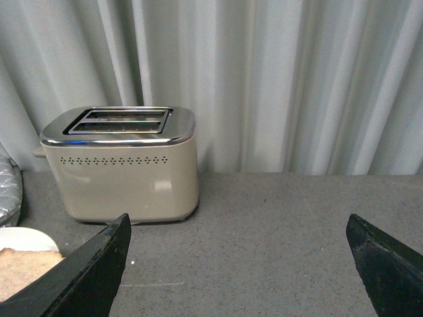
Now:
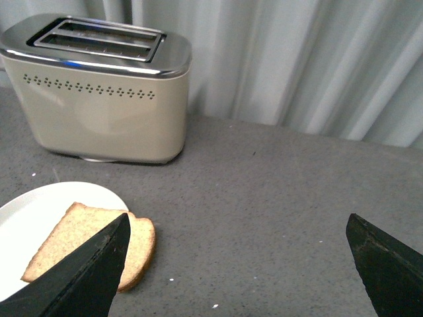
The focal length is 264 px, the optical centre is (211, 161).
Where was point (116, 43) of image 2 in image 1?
[132, 122]
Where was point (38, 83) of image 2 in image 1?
[72, 163]
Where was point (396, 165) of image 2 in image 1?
[407, 193]
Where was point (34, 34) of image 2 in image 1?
[68, 125]
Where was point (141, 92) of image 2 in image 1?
[156, 158]
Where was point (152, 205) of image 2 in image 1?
[175, 259]
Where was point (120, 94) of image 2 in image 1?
[139, 162]
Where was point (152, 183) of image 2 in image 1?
[173, 240]
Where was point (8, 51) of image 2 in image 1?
[48, 141]
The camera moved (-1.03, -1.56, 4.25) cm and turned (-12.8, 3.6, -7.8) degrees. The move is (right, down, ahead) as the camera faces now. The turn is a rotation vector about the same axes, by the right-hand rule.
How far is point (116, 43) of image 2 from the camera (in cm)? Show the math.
Match in image 1: (132, 122)
Lens distortion: small
With the camera's turn undone = (132, 122) rotated by (12.8, -3.6, 7.8) degrees = (118, 44)
Shift in x = 118 - 116 = 2 px, too small to triangulate
Estimated depth ≈ 37.4 cm
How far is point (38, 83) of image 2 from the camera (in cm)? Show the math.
Match in image 1: (72, 163)
Lens distortion: small
With the camera's turn undone = (72, 163) rotated by (12.8, -3.6, 7.8) degrees = (50, 81)
Shift in x = 50 - 38 = 12 px
Pixels from centre = 50 - 211 = -161 px
Depth = (focal length · move right - pixels from centre · move ahead) / shift = (264 · (-1.03) - (-161) · 4.25) / 12 = (-271.92 - (-684.25)) / 12 = 412.33 / 12 = 34.4 cm
